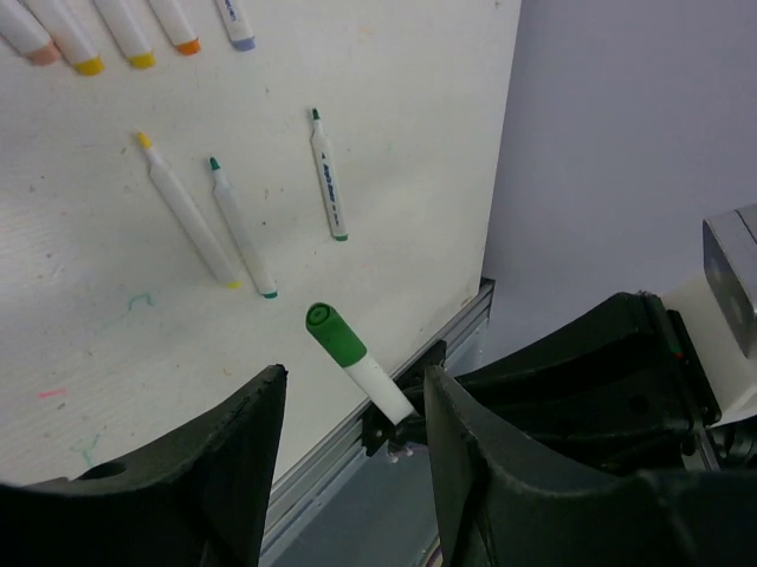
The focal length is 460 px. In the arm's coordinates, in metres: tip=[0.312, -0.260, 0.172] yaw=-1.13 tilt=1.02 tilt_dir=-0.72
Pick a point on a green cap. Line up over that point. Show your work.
Green cap: at (324, 324)
Spot straight below the gripper: (93, 248)
Error right in the picture ≈ 0.009 m
Error up in the picture ≈ 0.001 m
Picture right, in the arm's axes = (cos(yaw), sin(yaw)) = (cos(-1.13), sin(-1.13)) = (0.427, -0.904)
Picture up, in the arm's axes = (-sin(yaw), cos(yaw)) = (0.904, 0.427)
Move = error right × picture right + error up × picture up = 0.009 × (0.427, -0.904) + 0.001 × (0.904, 0.427) = (0.005, -0.008) m
Target = tip + move = (0.312, -0.260) + (0.005, -0.008) = (0.317, -0.268) m
Distance to move = √(0.005² + (-0.008)²) = 0.009 m
Already lined up (within 0.02 m)? 0.009 < 0.02, so yes
